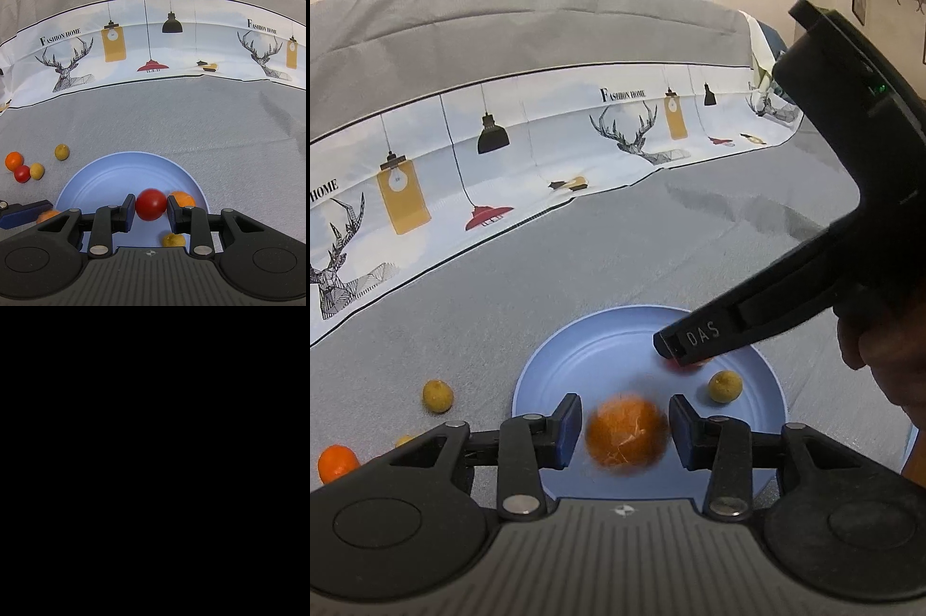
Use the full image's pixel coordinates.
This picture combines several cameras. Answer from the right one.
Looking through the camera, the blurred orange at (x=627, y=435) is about 131 mm away.
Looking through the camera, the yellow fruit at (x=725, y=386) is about 257 mm away.
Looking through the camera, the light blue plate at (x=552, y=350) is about 286 mm away.
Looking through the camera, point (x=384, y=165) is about 410 mm away.
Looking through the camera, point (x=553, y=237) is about 447 mm away.
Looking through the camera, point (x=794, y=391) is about 277 mm away.
